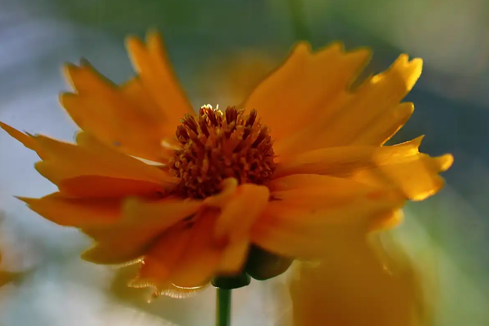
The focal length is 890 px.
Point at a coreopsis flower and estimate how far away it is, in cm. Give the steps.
Position in the image: (232, 166)
Endpoints: (25, 201), (448, 156)
Span in pixels = √((448 - 25)² + (201 - 156)²) = 425 px
True span ≈ 5.3 cm
Depth = focal length × true span / span in pixels = 890 × 5.3 / 425 = 11.1 cm
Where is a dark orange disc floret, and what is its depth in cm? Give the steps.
Position in the image: (221, 152)
Endpoints: (169, 166), (271, 137)
Span in pixels = √((271 - 169)² + (166 - 137)²) = 106 px
True span ≈ 1.4 cm
Depth = focal length × true span / span in pixels = 890 × 1.4 / 106 = 11.8 cm
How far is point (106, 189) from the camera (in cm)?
10.7
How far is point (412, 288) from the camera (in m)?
0.071
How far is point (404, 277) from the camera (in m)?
0.071
